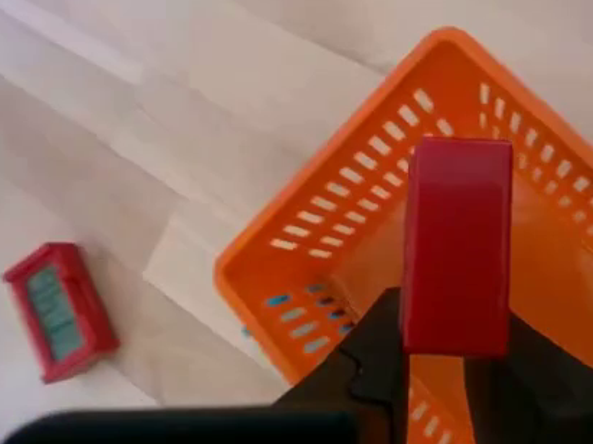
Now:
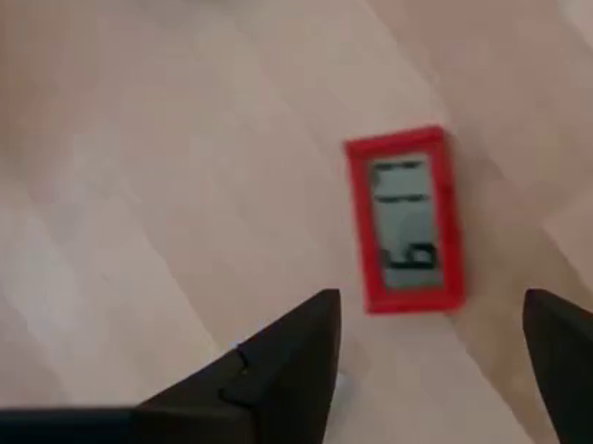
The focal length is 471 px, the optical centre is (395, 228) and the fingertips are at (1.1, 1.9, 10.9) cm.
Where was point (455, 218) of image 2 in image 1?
[93, 295]
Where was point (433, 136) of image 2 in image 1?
[49, 250]
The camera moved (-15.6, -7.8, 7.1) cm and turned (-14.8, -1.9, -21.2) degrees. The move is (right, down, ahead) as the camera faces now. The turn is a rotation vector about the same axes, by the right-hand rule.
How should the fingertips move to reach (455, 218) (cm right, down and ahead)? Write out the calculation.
In image 1: (93, 295)
Lens distortion: small
Without the rotation = (93, 295) rotated by (14.8, 1.9, 21.2) degrees = (125, 63)
Disparity in x = 125 - 455 = -330 px
Pixels from centre = 125 - 395 = -270 px
Depth = (focal length × move right - pixels from centre × move ahead) / disparity = (471 × (-15.6) - (-270) × 7.1) / (-330) = (-7347.6 - (-1917)) / (-330) = -5430.6 / (-330) = 16.5 cm
Right of the camera = (x - centre x) × depth / focal length = (455 - 395) × 16.5 / 471 = 2.1 cm
Down from the camera = (y - centre y) × depth / focal length = (218 - 228) × 16.5 / 471 = -0.4 cm
Offset = (right, down, depth) - fingertips = (2.1, -0.4, 16.5) - (1.1, 1.9, 10.9) = (1.0, -2.3, 5.6) cm
Between the fingers? no
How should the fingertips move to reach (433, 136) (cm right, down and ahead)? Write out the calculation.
In image 1: (49, 250)
Lens distortion: small
Without the rotation = (49, 250) rotated by (14.8, 1.9, 21.2) degrees = (92, 1)
Disparity in x = 92 - 433 = -341 px
Pixels from centre = 92 - 395 = -303 px
Depth = (focal length × move right - pixels from centre × move ahead) / disparity = (471 × (-15.6) - (-303) × 7.1) / (-341) = (-7347.6 - (-2151.3)) / (-341) = -5196.3 / (-341) = 15.2 cm
Right of the camera = (x - centre x) × depth / focal length = (433 - 395) × 15.2 / 471 = 1.2 cm
Down from the camera = (y - centre y) × depth / focal length = (136 - 228) × 15.2 / 471 = -3.0 cm
Offset = (right, down, depth) - fingertips = (1.2, -3.0, 15.2) - (1.1, 1.9, 10.9) = (0.1, -4.9, 4.3) cm
Between the fingers? no
